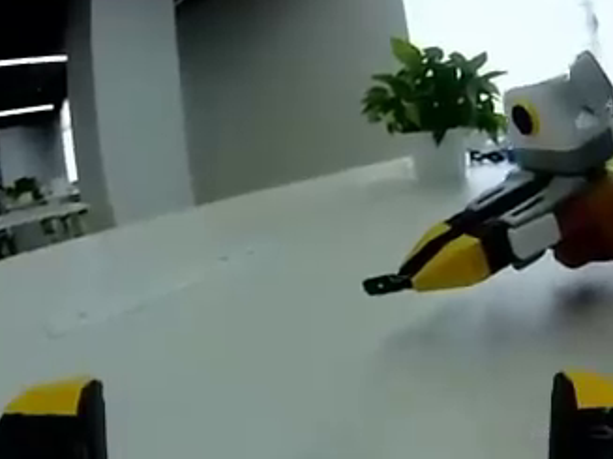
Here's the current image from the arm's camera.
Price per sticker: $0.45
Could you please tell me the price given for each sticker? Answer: The price given for each sticker is $0.45.
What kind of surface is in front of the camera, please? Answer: A white tabletop
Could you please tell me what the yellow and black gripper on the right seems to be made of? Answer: Mostly hard plastic
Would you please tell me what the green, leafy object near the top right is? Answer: It is a leafy plant in a white pot.
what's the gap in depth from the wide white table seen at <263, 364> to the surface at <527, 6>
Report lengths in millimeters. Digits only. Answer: 1533
